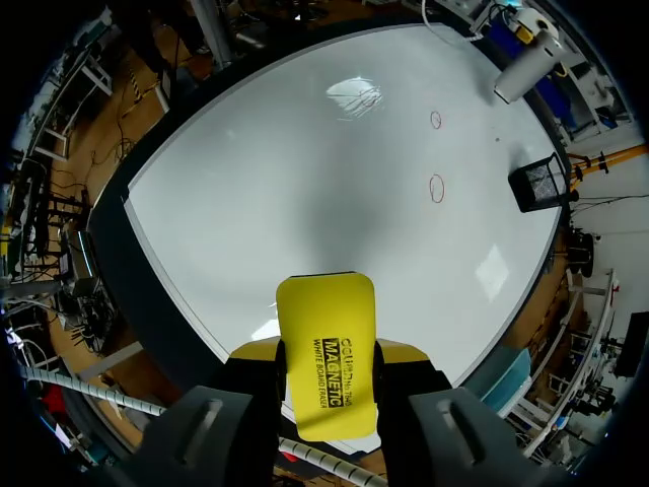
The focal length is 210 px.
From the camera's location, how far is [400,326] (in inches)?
9.53

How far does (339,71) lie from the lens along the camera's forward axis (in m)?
0.243

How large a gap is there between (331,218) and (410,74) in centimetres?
29.4

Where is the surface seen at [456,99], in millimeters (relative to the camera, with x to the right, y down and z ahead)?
(225, -262, 259)

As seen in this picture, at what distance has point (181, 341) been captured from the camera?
0.723 feet

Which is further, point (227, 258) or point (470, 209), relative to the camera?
point (470, 209)

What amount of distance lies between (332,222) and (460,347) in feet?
0.857

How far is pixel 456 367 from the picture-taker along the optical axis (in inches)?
9.80

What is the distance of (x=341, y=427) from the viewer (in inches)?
3.40

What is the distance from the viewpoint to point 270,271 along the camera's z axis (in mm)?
232

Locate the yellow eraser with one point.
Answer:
[327,316]

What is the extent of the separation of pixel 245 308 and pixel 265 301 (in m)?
0.026

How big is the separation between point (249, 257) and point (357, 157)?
0.173 metres

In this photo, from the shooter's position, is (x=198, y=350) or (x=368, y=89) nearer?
(x=198, y=350)

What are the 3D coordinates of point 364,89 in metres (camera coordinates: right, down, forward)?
(0.051, -0.230, 0.246)

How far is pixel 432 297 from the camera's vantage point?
0.246 metres

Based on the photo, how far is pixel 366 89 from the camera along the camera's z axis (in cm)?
24.6
